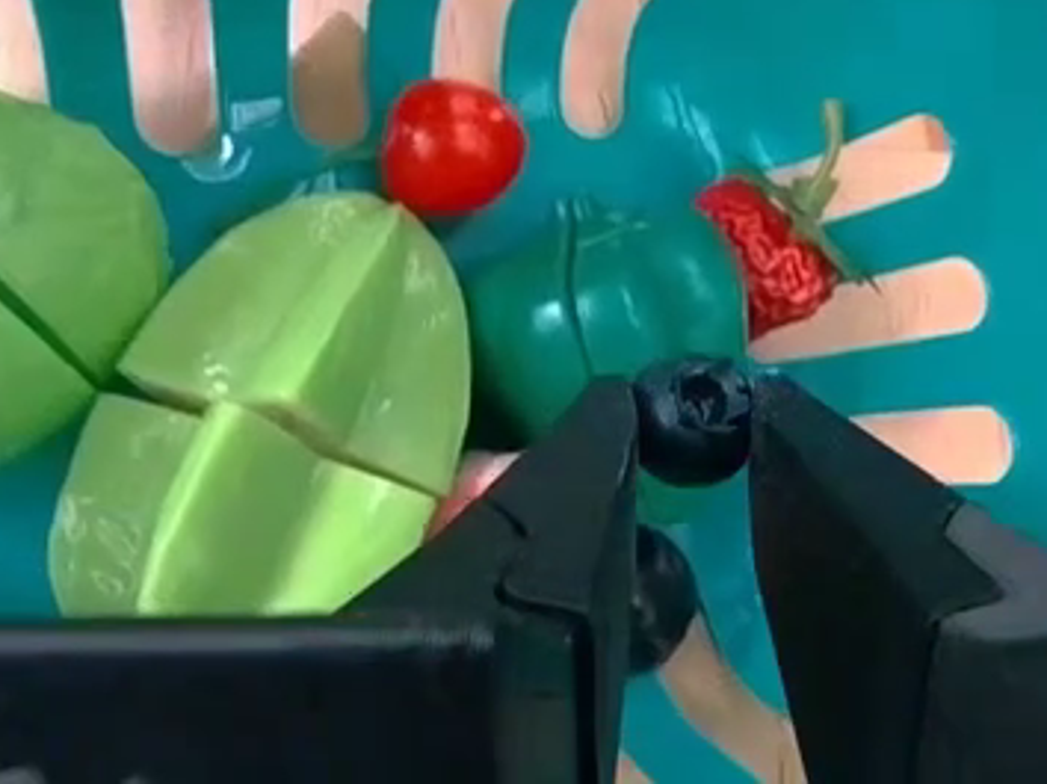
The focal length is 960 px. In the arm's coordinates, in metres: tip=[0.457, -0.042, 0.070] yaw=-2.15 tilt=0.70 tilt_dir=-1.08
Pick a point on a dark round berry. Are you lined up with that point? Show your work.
Dark round berry: at (696, 409)
Where the gripper would land if lowered vertically: (707, 427)
Offset right in the picture ≈ -0.004 m
Offset up in the picture ≈ 0.002 m
Picture right, in the arm's axes = (cos(yaw), sin(yaw)) = (cos(-2.15), sin(-2.15)) = (-0.547, -0.837)
Picture up, in the arm's axes = (-sin(yaw), cos(yaw)) = (0.837, -0.547)
Move = offset right × picture right + offset up × picture up = -0.004 × (-0.547, -0.837) + 0.002 × (0.837, -0.547) = (0.004, 0.002) m
Target = tip + move = (0.457, -0.042) + (0.004, 0.002) = (0.461, -0.040) m
Length of the move = √(0.004² + 0.002²) = 0.004 m
Lined up (within 0.02 m)? 0.004 < 0.02, so yes
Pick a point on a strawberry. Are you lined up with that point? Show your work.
Strawberry: at (767, 252)
Where the gripper would land if lowered vertically: (707, 427)
Offset right in the picture ≈ 0.036 m
Offset up in the picture ≈ 0.035 m
Picture right, in the arm's axes = (cos(yaw), sin(yaw)) = (cos(-2.15), sin(-2.15)) = (-0.547, -0.837)
Picture up, in the arm's axes = (-sin(yaw), cos(yaw)) = (0.837, -0.547)
Move = offset right × picture right + offset up × picture up = 0.036 × (-0.547, -0.837) + 0.035 × (0.837, -0.547) = (0.010, -0.049) m
Target = tip + move = (0.457, -0.042) + (0.010, -0.049) = (0.467, -0.091) m
Length of the move = √(0.010² + (-0.049)²) = 0.050 m
Lined up (within 0.02 m)? 0.050 ≥ 0.02, so no
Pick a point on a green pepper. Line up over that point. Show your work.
Green pepper: at (590, 312)
Where the gripper would land if lowered vertically: (707, 427)
Offset right in the picture ≈ -0.001 m
Offset up in the picture ≈ 0.021 m
Picture right, in the arm's axes = (cos(yaw), sin(yaw)) = (cos(-2.15), sin(-2.15)) = (-0.547, -0.837)
Picture up, in the arm's axes = (-sin(yaw), cos(yaw)) = (0.837, -0.547)
Move = offset right × picture right + offset up × picture up = -0.001 × (-0.547, -0.837) + 0.021 × (0.837, -0.547) = (0.018, -0.011) m
Target = tip + move = (0.457, -0.042) + (0.018, -0.011) = (0.475, -0.053) m
Length of the move = √(0.018² + (-0.011)²) = 0.021 m
Lined up before the move (within 0.02 m)? 0.021 ≥ 0.02, so no
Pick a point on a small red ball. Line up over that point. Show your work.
Small red ball: at (453, 143)
Where the gripper would land if lowered vertically: (707, 427)
Offset right in the picture ≈ -0.019 m
Offset up in the picture ≈ 0.052 m
Picture right, in the arm's axes = (cos(yaw), sin(yaw)) = (cos(-2.15), sin(-2.15)) = (-0.547, -0.837)
Picture up, in the arm's axes = (-sin(yaw), cos(yaw)) = (0.837, -0.547)
Move = offset right × picture right + offset up × picture up = -0.019 × (-0.547, -0.837) + 0.052 × (0.837, -0.547) = (0.054, -0.013) m
Target = tip + move = (0.457, -0.042) + (0.054, -0.013) = (0.511, -0.055) m
Length of the move = √(0.054² + (-0.013)²) = 0.056 m
Lined up before the move (within 0.02 m)? 0.056 ≥ 0.02, so no
